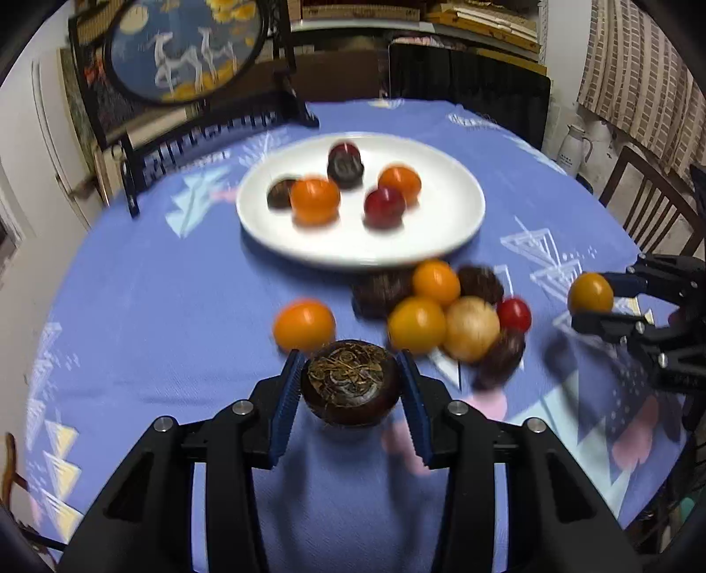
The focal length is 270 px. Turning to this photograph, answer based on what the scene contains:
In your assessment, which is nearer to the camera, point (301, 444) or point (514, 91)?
point (301, 444)

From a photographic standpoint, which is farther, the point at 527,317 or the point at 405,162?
the point at 405,162

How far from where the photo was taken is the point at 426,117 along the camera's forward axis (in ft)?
1.630

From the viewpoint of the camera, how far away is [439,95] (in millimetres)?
1827

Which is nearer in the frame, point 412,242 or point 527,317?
point 527,317

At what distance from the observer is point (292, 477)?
0.129 m

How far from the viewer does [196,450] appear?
61 millimetres

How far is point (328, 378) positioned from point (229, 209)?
0.892 feet

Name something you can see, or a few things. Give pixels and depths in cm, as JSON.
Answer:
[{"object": "blue patterned tablecloth", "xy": [154, 308], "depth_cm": 20.8}, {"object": "loose orange fruit", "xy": [305, 325], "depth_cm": 16.2}, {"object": "white plate", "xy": [441, 220], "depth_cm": 25.8}]

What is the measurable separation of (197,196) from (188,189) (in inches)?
1.64

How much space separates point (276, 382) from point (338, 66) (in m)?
1.289

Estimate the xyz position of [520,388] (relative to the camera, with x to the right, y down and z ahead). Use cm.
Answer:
(12.0, 6.9, 15.4)

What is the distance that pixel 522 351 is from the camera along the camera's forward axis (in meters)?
0.140

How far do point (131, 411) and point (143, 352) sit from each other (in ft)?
0.178

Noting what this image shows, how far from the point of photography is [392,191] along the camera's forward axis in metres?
0.228

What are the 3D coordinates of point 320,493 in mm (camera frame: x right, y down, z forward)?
(-17, 117, 123)

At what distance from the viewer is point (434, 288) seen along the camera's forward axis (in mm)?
180

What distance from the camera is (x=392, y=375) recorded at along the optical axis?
0.105 meters
